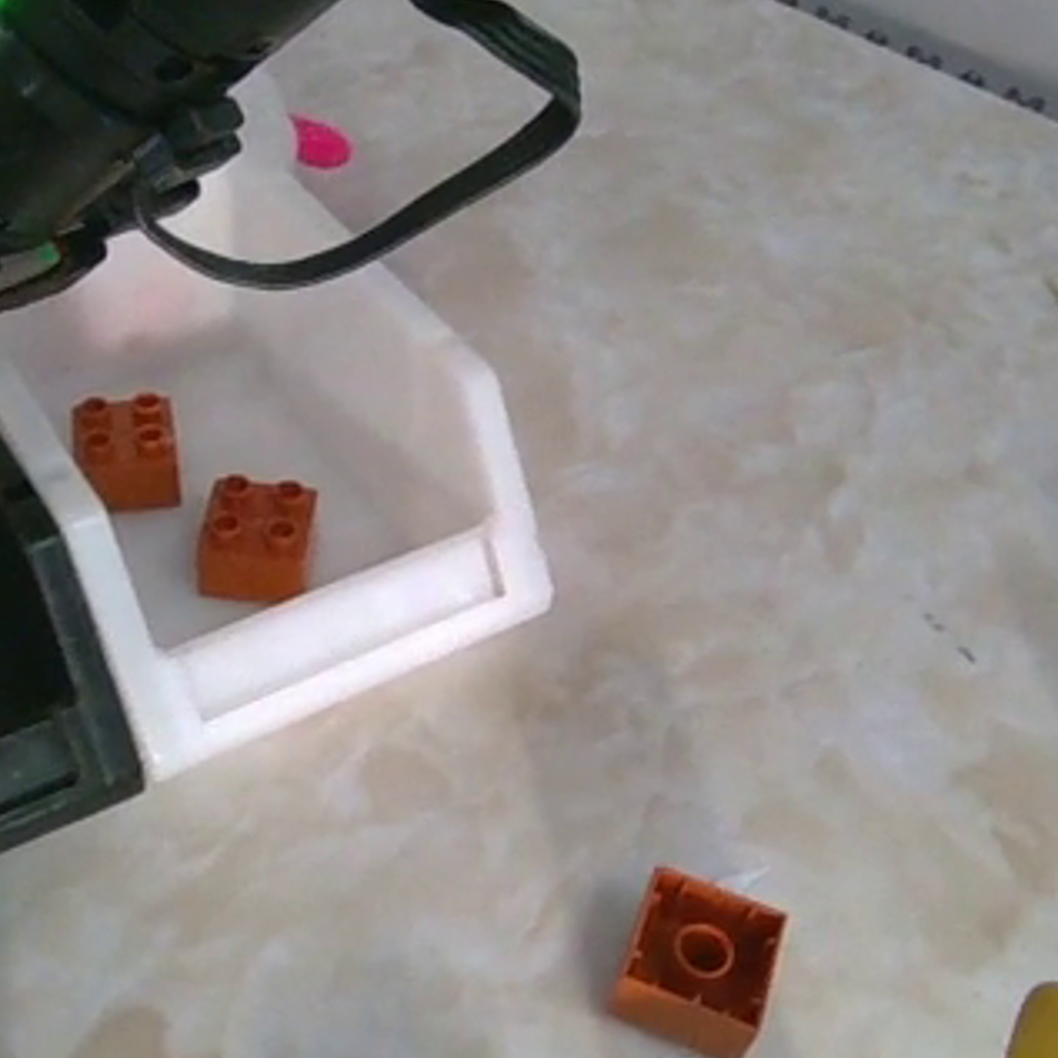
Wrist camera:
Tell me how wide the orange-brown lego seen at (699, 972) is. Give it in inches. 1.3 in.
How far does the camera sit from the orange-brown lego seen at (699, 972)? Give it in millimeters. 304 mm.
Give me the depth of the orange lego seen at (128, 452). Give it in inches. 15.9 in.
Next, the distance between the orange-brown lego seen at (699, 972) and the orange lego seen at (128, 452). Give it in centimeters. 22.0 cm.
